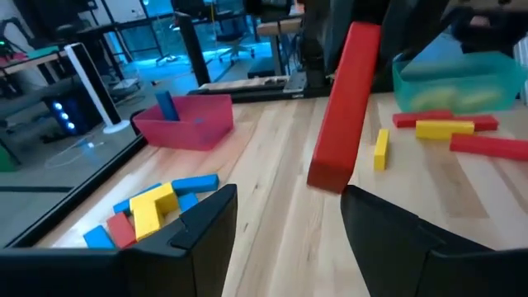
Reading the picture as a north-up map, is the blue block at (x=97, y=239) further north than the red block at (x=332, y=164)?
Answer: no
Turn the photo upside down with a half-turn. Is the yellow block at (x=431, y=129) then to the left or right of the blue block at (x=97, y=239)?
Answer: left
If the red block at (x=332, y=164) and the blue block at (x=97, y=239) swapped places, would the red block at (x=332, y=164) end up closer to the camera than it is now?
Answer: no
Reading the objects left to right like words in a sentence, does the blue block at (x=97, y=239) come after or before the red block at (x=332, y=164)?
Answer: before
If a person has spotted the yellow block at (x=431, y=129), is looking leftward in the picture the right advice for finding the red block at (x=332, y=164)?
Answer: yes
